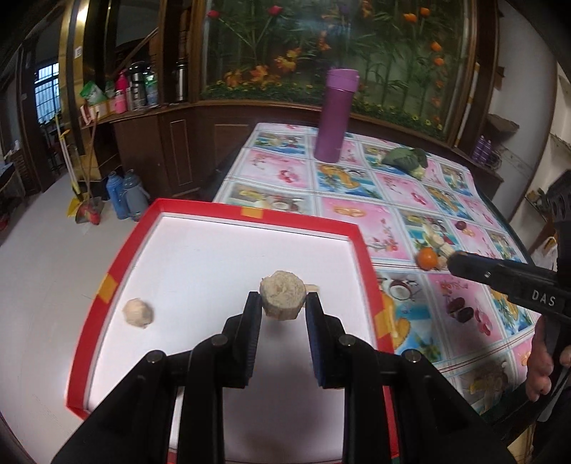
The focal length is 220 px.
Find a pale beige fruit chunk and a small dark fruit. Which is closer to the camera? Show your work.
Pale beige fruit chunk: at (283, 298), depth ≈ 11.4 cm
Small dark fruit: at (461, 225), depth ≈ 34.0 cm
Compare the depths: 11.4 < 34.0
Answer: pale beige fruit chunk
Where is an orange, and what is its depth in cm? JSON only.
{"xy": [427, 257], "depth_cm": 25.2}
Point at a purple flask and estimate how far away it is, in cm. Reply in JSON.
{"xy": [334, 114], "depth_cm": 39.7}
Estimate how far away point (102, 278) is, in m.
0.992
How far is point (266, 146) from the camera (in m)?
0.489
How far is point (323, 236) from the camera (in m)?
0.279
